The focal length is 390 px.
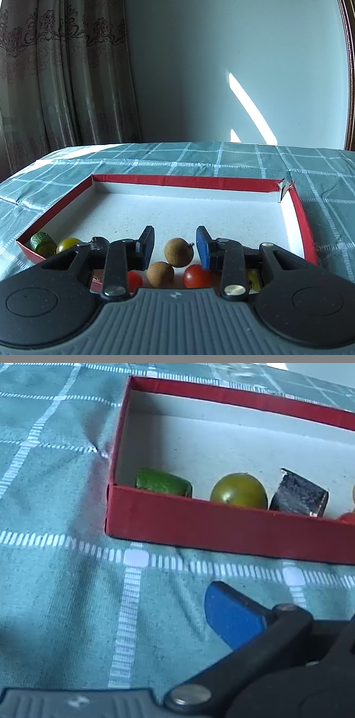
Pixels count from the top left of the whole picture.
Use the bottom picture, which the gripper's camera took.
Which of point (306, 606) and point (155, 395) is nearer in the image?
point (306, 606)

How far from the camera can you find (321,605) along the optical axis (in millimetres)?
203

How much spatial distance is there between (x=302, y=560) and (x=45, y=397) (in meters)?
0.28

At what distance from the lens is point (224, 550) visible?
0.708 ft

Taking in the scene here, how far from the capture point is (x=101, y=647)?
0.16 meters

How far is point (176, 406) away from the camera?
34.4 centimetres

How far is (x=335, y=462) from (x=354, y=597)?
17.0 cm

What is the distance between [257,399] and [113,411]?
0.456 ft

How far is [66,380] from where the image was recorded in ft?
1.26

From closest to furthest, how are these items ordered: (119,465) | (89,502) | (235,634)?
(235,634), (89,502), (119,465)

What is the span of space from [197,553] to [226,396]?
7.67 inches

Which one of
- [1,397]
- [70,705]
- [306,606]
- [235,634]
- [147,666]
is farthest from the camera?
[1,397]

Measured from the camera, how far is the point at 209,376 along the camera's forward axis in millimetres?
488

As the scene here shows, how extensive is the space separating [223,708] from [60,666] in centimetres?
9.6

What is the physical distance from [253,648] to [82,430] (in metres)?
0.26

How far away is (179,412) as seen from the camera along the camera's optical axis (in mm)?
346

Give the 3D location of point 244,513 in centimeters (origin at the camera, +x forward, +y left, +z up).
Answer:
(19.6, -3.4, 1.3)

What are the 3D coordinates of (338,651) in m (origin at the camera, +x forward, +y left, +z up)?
(0.081, -0.038, -0.026)

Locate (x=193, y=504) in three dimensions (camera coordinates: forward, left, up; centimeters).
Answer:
(19.3, -0.8, 1.8)

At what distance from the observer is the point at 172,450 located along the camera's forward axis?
0.30m

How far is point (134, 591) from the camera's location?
0.19 meters

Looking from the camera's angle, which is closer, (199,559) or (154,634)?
(154,634)

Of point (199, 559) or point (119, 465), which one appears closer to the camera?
point (199, 559)
